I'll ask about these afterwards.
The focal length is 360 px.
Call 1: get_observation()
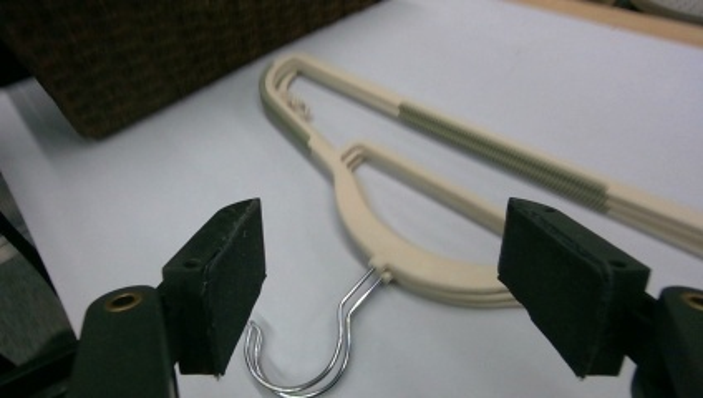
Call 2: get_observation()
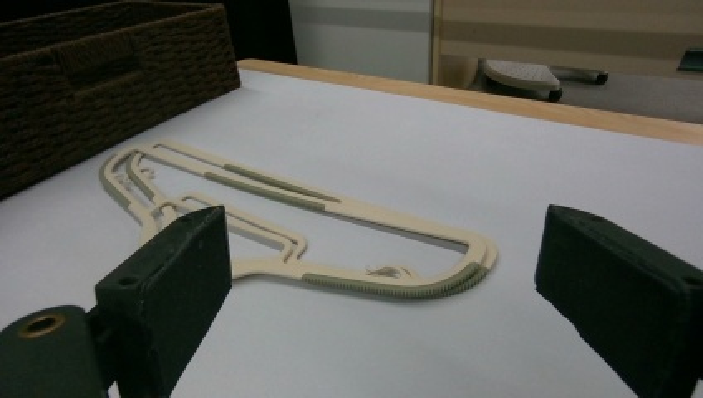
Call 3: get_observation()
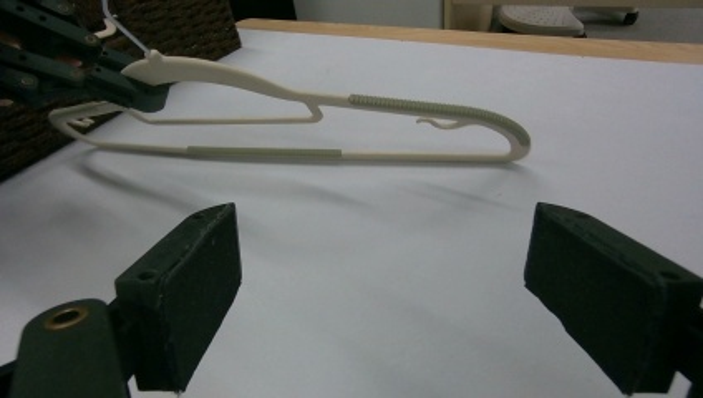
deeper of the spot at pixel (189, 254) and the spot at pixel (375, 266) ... The spot at pixel (375, 266)
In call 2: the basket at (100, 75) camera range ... 45.6 centimeters
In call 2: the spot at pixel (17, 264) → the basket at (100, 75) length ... 26.9 centimeters
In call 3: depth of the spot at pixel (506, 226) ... 21.9 centimeters
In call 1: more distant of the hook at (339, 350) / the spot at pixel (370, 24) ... The spot at pixel (370, 24)
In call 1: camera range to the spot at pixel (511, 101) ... 29.2 centimeters
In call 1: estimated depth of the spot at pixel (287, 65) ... 34.5 centimeters
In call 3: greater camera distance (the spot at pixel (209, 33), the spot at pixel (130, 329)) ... The spot at pixel (209, 33)
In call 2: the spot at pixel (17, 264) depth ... 29.8 centimeters
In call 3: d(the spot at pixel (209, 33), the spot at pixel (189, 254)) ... 49.4 centimeters
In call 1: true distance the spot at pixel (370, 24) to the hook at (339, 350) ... 35.3 centimeters
